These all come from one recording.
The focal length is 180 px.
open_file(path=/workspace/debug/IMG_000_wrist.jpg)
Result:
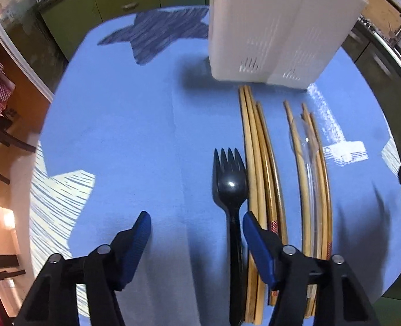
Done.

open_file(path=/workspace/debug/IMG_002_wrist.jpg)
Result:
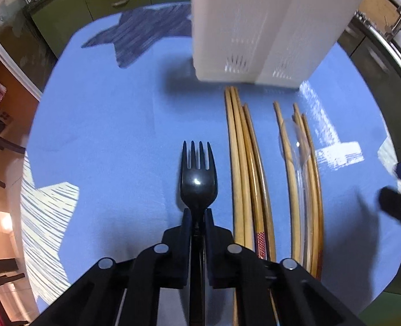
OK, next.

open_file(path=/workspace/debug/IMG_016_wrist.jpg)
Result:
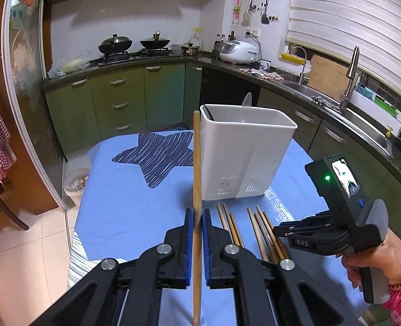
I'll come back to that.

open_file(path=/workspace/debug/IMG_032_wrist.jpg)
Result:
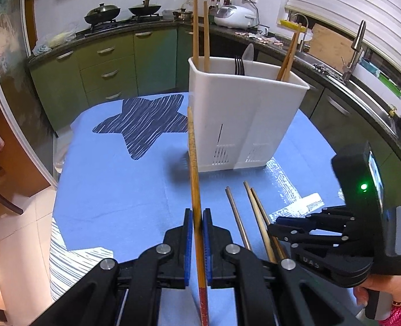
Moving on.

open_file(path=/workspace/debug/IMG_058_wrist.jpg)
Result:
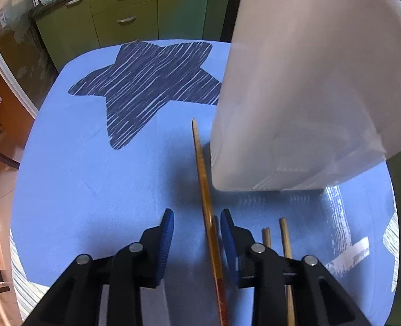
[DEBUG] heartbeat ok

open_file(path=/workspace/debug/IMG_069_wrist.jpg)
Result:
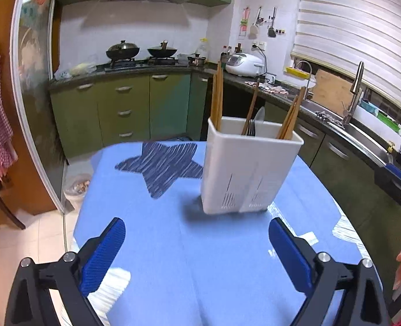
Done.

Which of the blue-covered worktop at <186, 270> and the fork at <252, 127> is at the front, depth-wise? the blue-covered worktop
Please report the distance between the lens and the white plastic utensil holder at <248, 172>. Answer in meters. 0.261 m
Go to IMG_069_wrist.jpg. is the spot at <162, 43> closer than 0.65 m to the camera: no
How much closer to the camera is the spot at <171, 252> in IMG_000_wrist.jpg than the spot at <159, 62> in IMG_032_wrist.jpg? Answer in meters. 1.289 m
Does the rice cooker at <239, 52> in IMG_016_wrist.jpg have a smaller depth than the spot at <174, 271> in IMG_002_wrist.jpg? no
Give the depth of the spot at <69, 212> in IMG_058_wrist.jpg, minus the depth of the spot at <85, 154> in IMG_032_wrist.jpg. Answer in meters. -0.156 m
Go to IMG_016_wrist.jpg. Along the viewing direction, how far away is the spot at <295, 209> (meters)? 0.320 m
